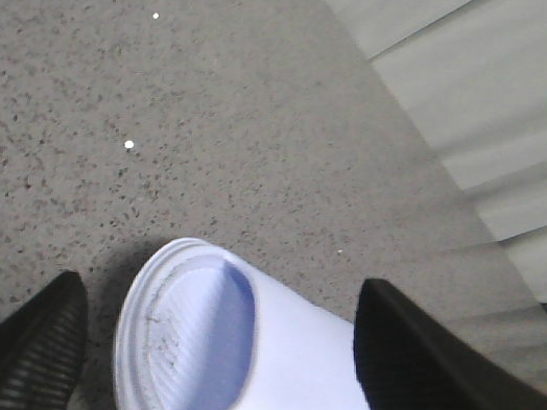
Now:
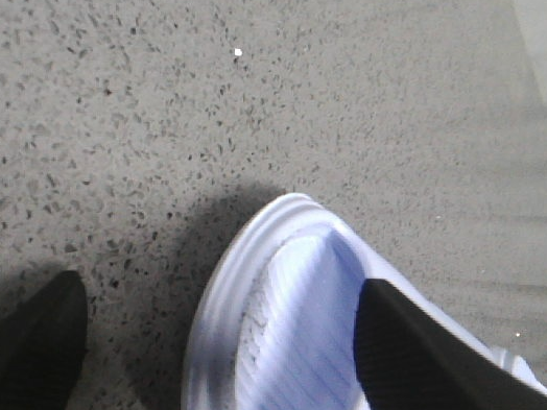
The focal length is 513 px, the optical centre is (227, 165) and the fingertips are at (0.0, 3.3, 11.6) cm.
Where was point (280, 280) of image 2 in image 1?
[185, 302]
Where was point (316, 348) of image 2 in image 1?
[232, 358]
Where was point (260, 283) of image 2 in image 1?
[165, 304]
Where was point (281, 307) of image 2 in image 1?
[192, 325]
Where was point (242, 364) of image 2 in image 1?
[160, 365]
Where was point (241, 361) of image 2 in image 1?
[158, 362]
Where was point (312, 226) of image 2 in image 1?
[203, 258]
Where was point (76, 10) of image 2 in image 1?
out of view
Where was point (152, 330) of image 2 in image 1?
[90, 357]
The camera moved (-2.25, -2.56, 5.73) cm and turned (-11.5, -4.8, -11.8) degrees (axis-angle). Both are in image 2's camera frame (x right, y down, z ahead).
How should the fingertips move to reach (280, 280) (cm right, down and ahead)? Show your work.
Match in image 1: (185, 302)
Lens distortion: small
Corrected for the turn = (185, 302) rotated by (11.5, 4.8, 11.8) degrees = (213, 190)
Shift in y = 190 - 280 = -90 px
Pixels from centre = 190 - 165 = 25 px
Depth = (focal length · move down - pixels from centre · move ahead) / shift = (513 · (-2.56) - 25 · 5.73) / (-90) = (-1313.28 - 143.25) / (-90) = -1456.53 / (-90) = 16.2 cm
Right of the camera = (x - centre x) · depth / focal length = (280 - 227) · 16.2 / 513 = 1.7 cm
Down from the camera = (y - centre y) · depth / focal length = (280 - 165) · 16.2 / 513 = 3.6 cm
From the fingertips = (right, down, depth) - fingertips = (1.7, 3.6, 16.2) - (0.0, 3.3, 11.6) = (1.7, 0.3, 4.6) cm
Is that point where the fingertips would close? no
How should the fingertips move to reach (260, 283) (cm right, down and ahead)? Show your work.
Match in image 1: (165, 304)
Lens distortion: small
Corrected for the turn = (165, 304) rotated by (11.5, 4.8, 11.8) degrees = (194, 187)
Shift in y = 187 - 283 = -96 px
Pixels from centre = 187 - 165 = 22 px
Depth = (focal length · move down - pixels from centre · move ahead) / shift = (513 · (-2.56) - 22 · 5.73) / (-96) = (-1313.28 - 126.06) / (-96) = -1439.34 / (-96) = 15.0 cm
Right of the camera = (x - centre x) · depth / focal length = (260 - 227) · 15.0 / 513 = 1.0 cm
Down from the camera = (y - centre y) · depth / focal length = (283 - 165) · 15.0 / 513 = 3.5 cm
From the fingertips = (right, down, depth) - fingertips = (1.0, 3.5, 15.0) - (0.0, 3.3, 11.6) = (1.0, 0.2, 3.4) cm
Is that point where the fingertips would close? no
